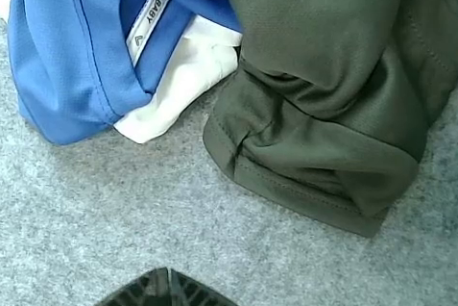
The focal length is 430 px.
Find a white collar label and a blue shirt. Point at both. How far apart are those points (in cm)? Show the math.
White collar label: pixel (143, 23), depth ≈ 21.7 cm
Blue shirt: pixel (71, 50), depth ≈ 21.9 cm
Gap across the image ≈ 3.9 cm
Depth gap = 21.9 − 21.7 = 0.2 cm
Total distance = √(gap across the image² + depth gap²) = √(3.9² + 0.2²) = 3.9 cm
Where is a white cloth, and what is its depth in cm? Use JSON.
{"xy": [176, 80], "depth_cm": 23.4}
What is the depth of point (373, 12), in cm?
17.5
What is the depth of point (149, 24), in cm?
21.8
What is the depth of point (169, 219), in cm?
26.2
